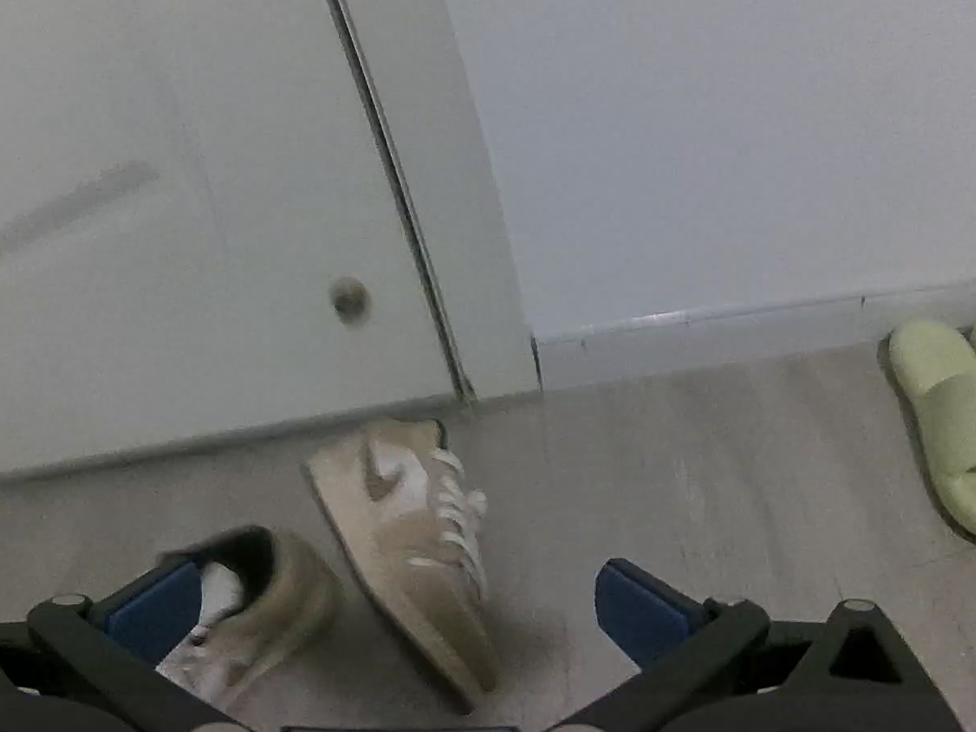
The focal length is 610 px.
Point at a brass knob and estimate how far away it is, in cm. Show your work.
Pixel: (352, 301)
Opposite edges: (340, 278), (361, 321)
Size in pixels = √((361 - 340)² + (321 - 278)²) = 48 px
Actual size ≈ 4.3 cm
Depth = focal length · actual size / size in pixels = 610 · 4.3 / 48 = 54.6 cm
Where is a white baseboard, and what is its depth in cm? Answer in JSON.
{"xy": [676, 341], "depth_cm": 50.6}
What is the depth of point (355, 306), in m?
0.519
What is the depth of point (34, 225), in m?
0.482
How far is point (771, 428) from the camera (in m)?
0.420
